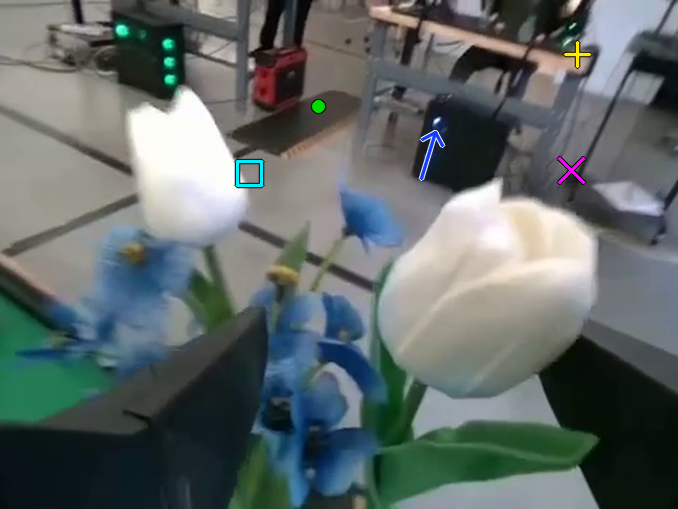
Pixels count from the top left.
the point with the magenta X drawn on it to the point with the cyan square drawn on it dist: 2.2 metres
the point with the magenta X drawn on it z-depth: 3.1 metres
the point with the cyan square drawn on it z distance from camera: 2.5 metres
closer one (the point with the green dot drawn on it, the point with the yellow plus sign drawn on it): the point with the yellow plus sign drawn on it
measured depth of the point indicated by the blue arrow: 2.7 metres
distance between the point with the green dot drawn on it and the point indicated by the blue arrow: 1.2 metres
